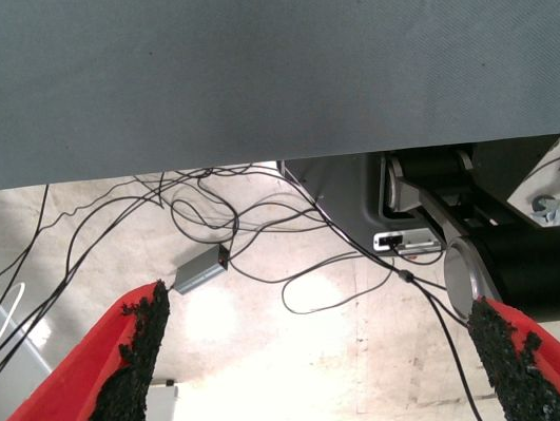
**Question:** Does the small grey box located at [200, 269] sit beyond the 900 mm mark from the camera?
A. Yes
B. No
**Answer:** A

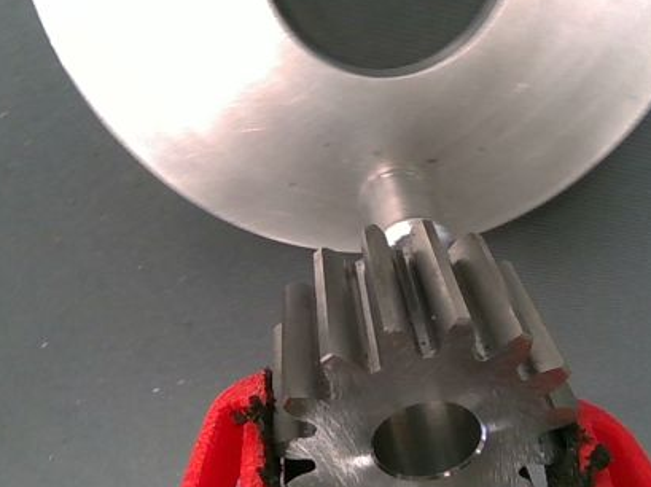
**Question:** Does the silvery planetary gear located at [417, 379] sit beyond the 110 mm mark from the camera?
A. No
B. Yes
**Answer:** A

